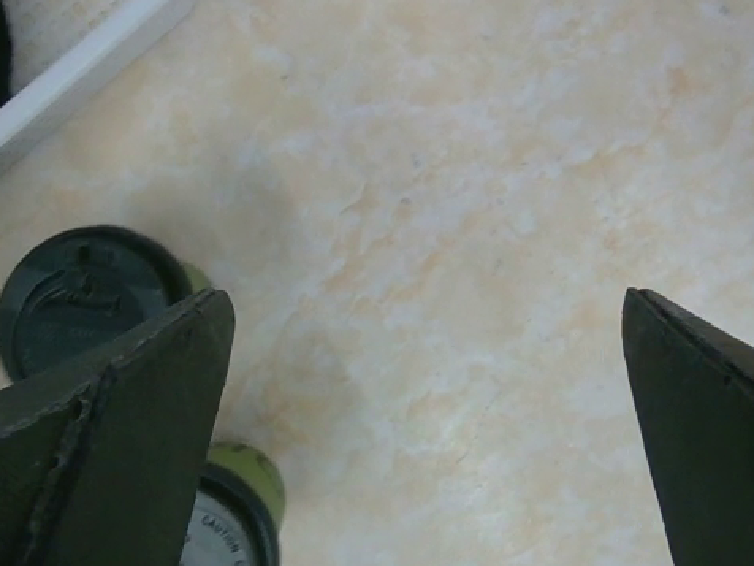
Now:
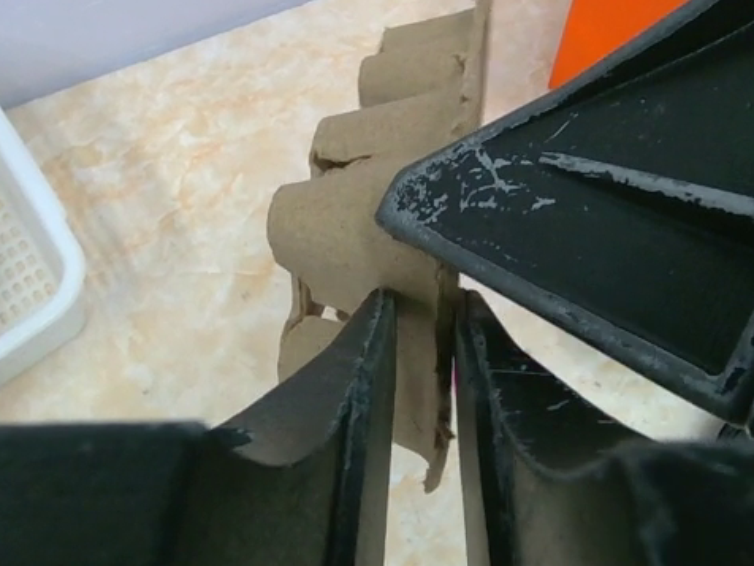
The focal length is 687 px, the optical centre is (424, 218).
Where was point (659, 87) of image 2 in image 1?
moved
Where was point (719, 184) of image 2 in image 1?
out of view
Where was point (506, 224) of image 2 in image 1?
out of view
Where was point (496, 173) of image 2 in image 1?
out of view
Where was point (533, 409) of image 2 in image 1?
on the gripper
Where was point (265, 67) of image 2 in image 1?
out of view
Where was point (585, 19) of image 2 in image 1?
out of view
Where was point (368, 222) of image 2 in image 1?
out of view
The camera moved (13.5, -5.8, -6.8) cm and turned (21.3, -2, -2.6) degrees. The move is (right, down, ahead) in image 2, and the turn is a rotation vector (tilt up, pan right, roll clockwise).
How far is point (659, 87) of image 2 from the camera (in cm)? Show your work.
In image 1: it moved, so can't triangulate
Depth ≈ 10.8 cm
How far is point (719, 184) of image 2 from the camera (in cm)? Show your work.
In image 1: out of view, so can't triangulate
Depth ≈ 9.7 cm
